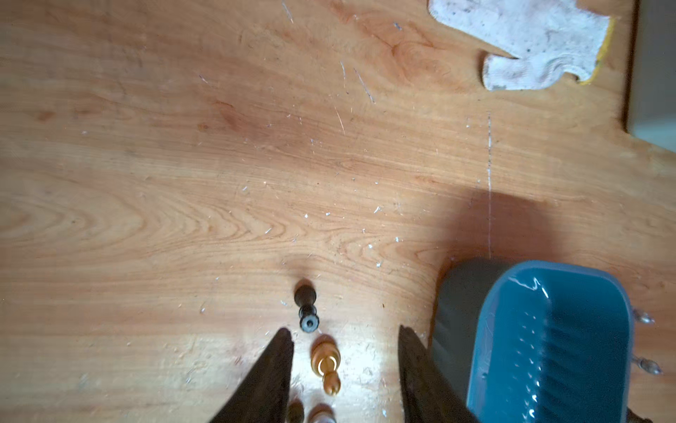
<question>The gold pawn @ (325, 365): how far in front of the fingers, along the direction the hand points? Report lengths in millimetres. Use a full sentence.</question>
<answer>Depth-wise, along the approach, the gold pawn @ (325, 365) lies in front of the fingers by 53 millimetres.</answer>
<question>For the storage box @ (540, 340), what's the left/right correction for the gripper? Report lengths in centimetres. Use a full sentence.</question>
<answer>With respect to the gripper tips, the lateral displacement of the storage box @ (540, 340) is 21.7 centimetres right.</answer>
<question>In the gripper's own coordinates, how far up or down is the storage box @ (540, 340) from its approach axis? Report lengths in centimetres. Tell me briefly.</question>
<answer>The gripper should go 15.3 centimetres down.</answer>
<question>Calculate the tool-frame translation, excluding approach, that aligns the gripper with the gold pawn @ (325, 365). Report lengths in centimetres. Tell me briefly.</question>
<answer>Shift 1.4 centimetres left and 10.6 centimetres down.</answer>
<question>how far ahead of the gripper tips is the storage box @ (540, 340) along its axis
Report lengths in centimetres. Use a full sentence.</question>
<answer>Along where the gripper points, the separation between its tips and the storage box @ (540, 340) is 10.5 centimetres.</answer>
